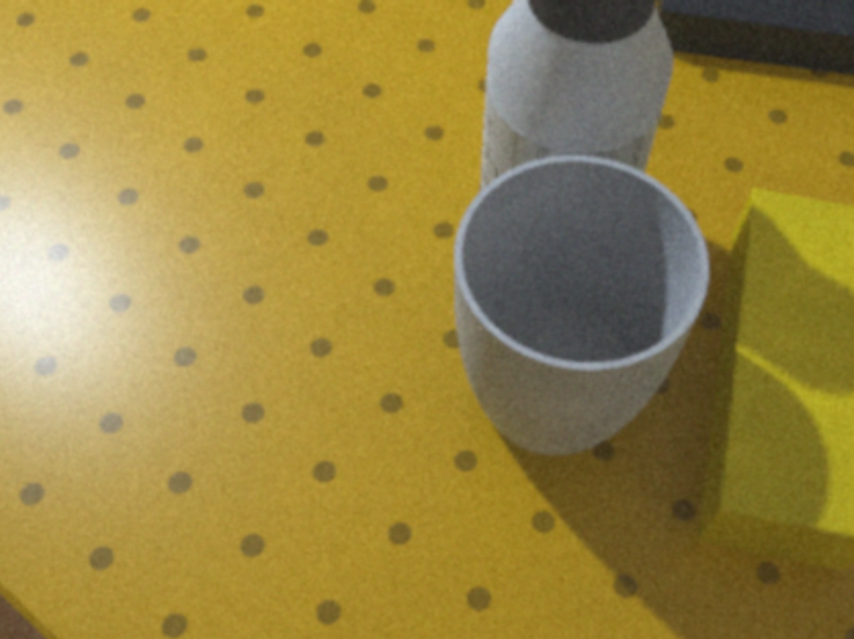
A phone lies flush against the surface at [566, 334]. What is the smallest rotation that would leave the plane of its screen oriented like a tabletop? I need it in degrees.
0
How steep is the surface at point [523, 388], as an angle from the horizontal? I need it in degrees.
88
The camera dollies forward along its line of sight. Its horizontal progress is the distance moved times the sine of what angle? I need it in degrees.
30
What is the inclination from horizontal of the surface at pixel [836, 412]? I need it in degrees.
0
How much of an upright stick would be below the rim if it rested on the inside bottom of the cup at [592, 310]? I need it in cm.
5.8
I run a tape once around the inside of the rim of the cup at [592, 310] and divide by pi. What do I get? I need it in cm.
5.5
